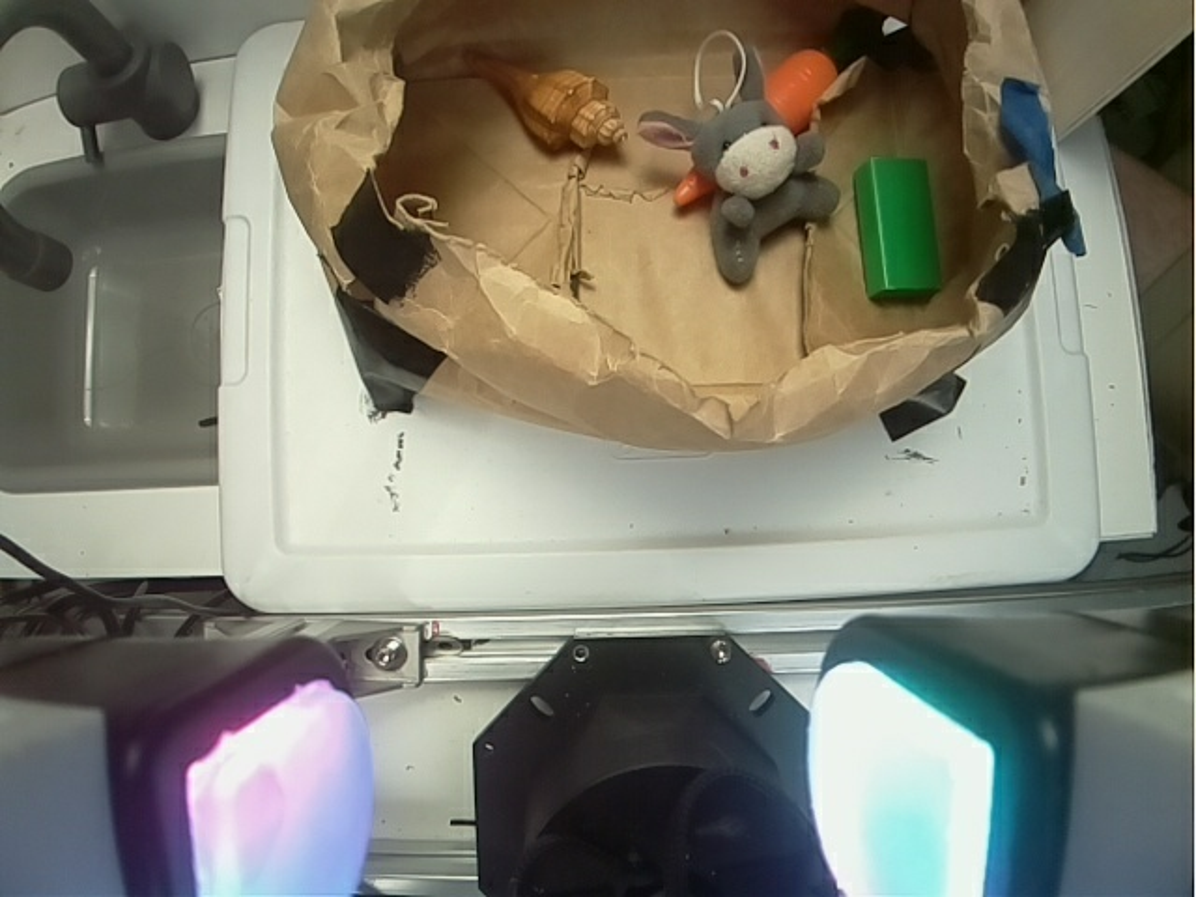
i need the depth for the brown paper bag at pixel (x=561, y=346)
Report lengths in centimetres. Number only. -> 16
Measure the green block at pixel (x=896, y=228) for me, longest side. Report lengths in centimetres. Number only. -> 6
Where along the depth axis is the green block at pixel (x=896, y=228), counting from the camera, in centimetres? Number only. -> 26
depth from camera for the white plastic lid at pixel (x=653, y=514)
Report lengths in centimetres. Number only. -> 28
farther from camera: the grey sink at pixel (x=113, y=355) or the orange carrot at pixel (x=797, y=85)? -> grey sink
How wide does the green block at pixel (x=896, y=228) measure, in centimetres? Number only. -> 3
